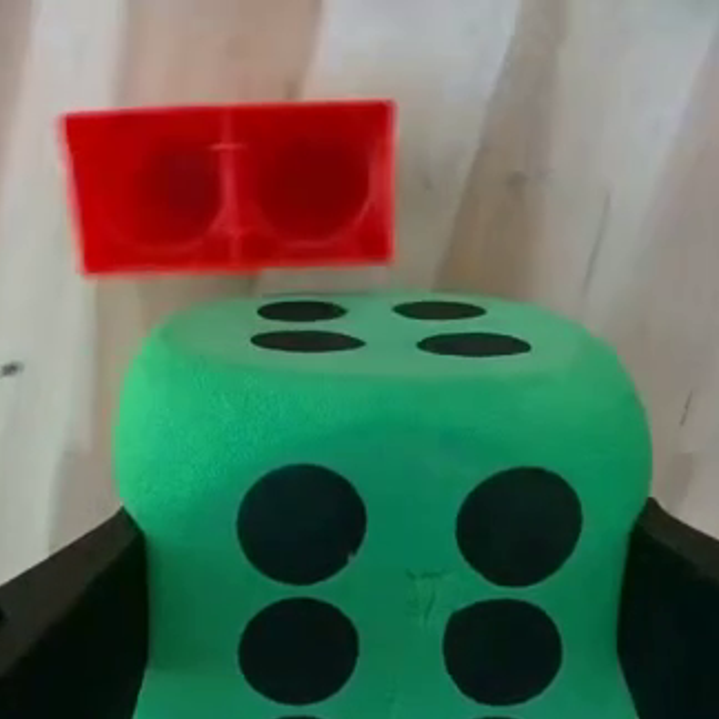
the red brick physical width: 3.1 centimetres
the red brick max extent: 6.3 centimetres
sensor-to-green dotted die distance: 8.8 centimetres
depth to the red brick: 13.9 centimetres
